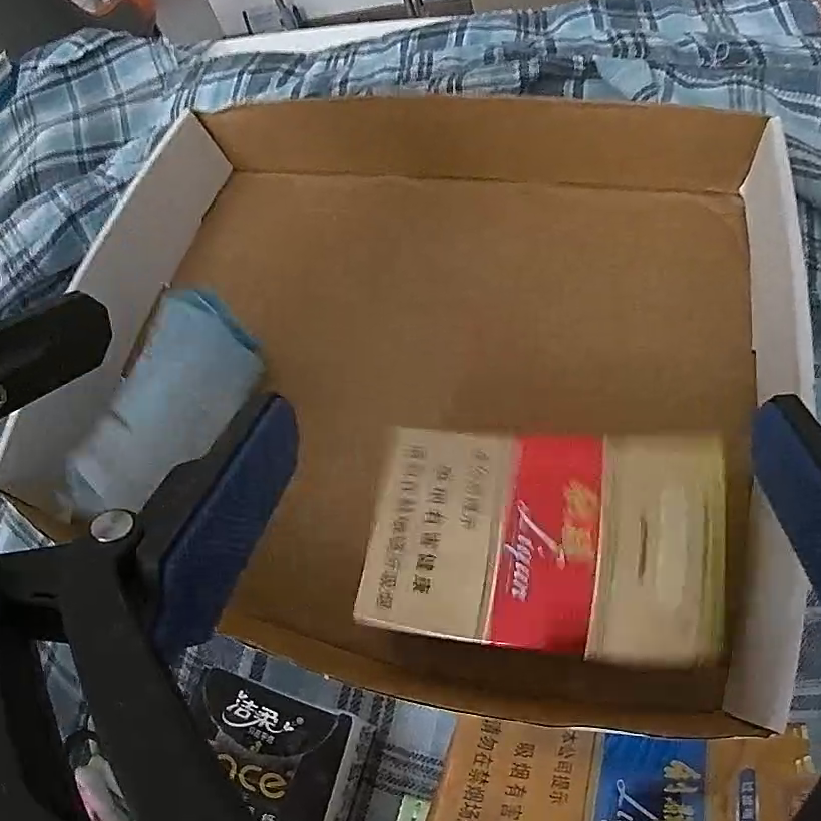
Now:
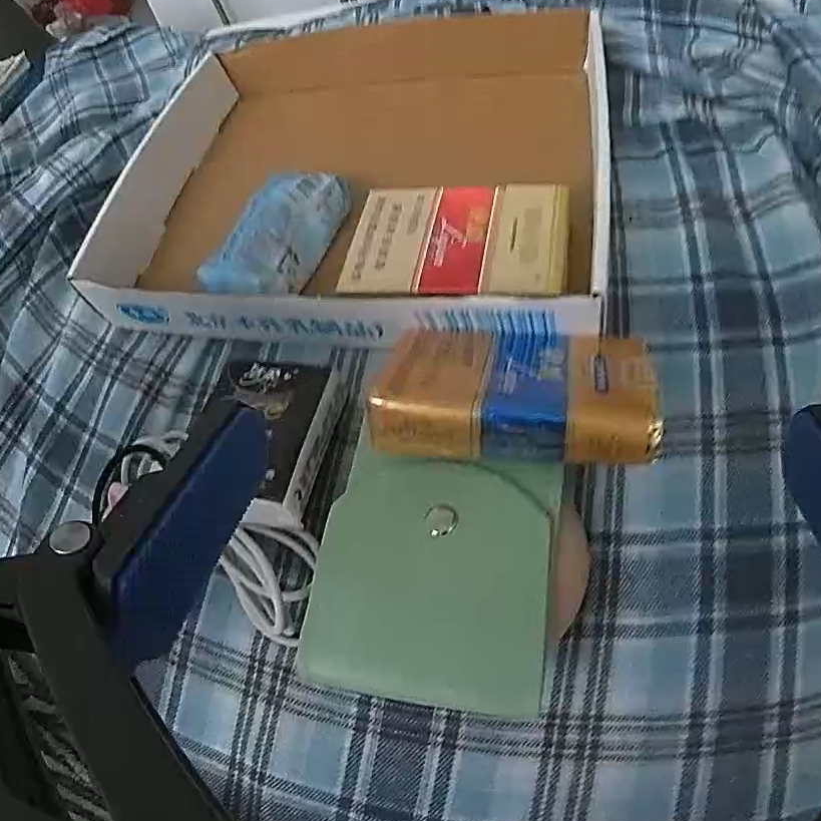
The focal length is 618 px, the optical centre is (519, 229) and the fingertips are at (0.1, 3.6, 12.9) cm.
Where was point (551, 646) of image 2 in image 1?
out of view
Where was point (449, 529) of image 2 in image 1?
out of view
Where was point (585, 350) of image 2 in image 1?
[728, 763]
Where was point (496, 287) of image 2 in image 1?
[616, 650]
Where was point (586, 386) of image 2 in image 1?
out of view
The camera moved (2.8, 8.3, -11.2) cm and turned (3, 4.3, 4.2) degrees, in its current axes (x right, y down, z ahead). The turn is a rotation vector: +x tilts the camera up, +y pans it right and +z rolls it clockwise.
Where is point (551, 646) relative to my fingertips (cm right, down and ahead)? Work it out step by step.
Same point in image 1: out of view, so can't triangulate
Depth by eye ≈ 15.9 cm
Right of the camera ≈ 1.0 cm
Down from the camera ≈ 12.9 cm
Offset = (right, down, depth) - fingertips = (1.0, 12.9, 15.9) - (0.1, 3.6, 12.9) = (0.9, 9.3, 3.0) cm
Between the fingers? no
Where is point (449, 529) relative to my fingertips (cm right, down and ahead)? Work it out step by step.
Same point in image 1: out of view, so can't triangulate
Depth by eye ≈ 16.8 cm
Right of the camera ≈ -2.1 cm
Down from the camera ≈ 9.0 cm
Offset = (right, down, depth) - fingertips = (-2.1, 9.0, 16.8) - (0.1, 3.6, 12.9) = (-2.2, 5.4, 3.9) cm
Between the fingers? no
